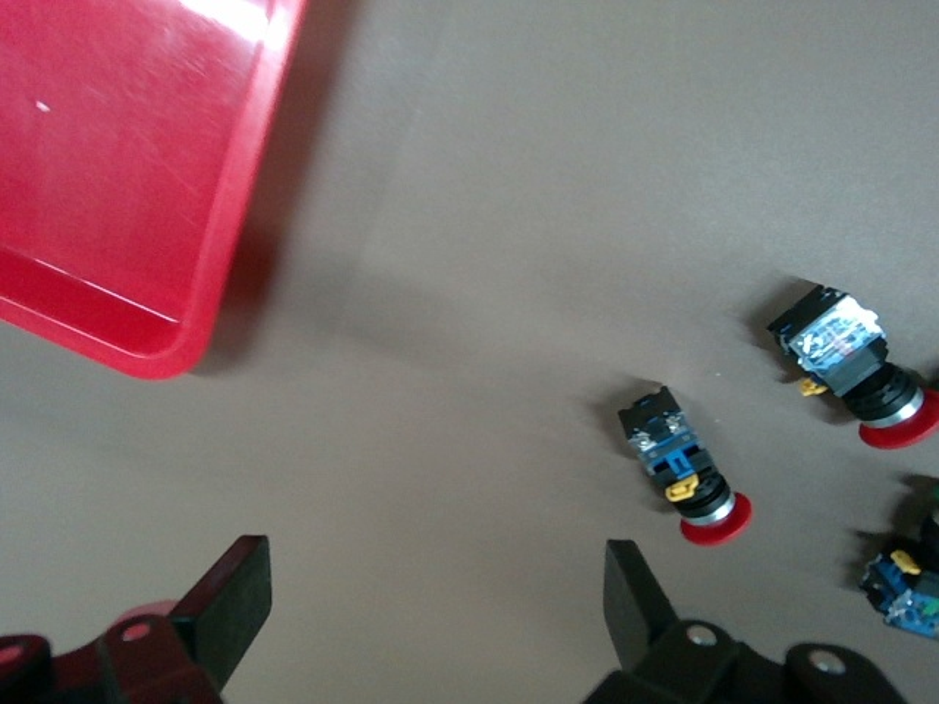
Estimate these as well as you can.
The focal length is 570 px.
how much further does the gripper need to advance to be level with the red tray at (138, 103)
Use centimetres. Reply in plain English.
I'd say 12.7 cm.
Shift the hand to face the red tray: how much over and up or down? Use centimetres. Reply in plain English.
Needs 15.4 cm left and 17.7 cm up to point at the red tray.
